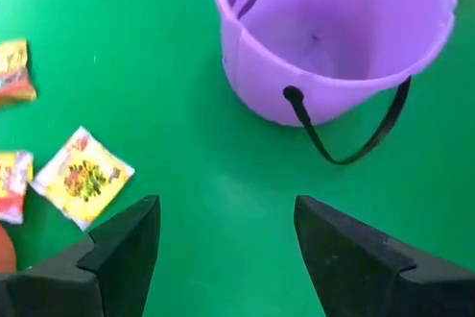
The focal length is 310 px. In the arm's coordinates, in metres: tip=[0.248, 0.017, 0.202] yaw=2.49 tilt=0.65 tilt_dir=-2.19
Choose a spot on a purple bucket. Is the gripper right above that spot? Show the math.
Purple bucket: pixel (330, 40)
Going straight down, the gripper lands at: (220, 239)
Offset right in the picture ≈ 0.127 m
Offset up in the picture ≈ 0.214 m
Picture right, in the arm's axes = (cos(yaw), sin(yaw)) = (cos(2.49), sin(2.49)) = (-0.795, 0.606)
Picture up, in the arm's axes = (-sin(yaw), cos(yaw)) = (-0.606, -0.795)
Move = offset right × picture right + offset up × picture up = 0.127 × (-0.795, 0.606) + 0.214 × (-0.606, -0.795) = (-0.231, -0.093) m
New position = tip + move = (0.248, 0.017) + (-0.231, -0.093) = (0.017, -0.076) m
Distance to move = √((-0.231)² + (-0.093)²) = 0.249 m
Lined up (within 0.02 m)? 0.249 ≥ 0.02, so no
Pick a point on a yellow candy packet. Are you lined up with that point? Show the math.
Yellow candy packet: pixel (83, 178)
Going straight down, the gripper lands at: (220, 239)
Offset right in the picture ≈ -0.141 m
Offset up in the picture ≈ 0.061 m
Picture right, in the arm's axes = (cos(yaw), sin(yaw)) = (cos(2.49), sin(2.49)) = (-0.795, 0.606)
Picture up, in the arm's axes = (-sin(yaw), cos(yaw)) = (-0.606, -0.795)
Move = offset right × picture right + offset up × picture up = -0.141 × (-0.795, 0.606) + 0.061 × (-0.606, -0.795) = (0.075, -0.134) m
New position = tip + move = (0.248, 0.017) + (0.075, -0.134) = (0.323, -0.117) m
Distance to move = √(0.075² + (-0.134)²) = 0.154 m
Lined up (within 0.02 m)? 0.154 ≥ 0.02, so no
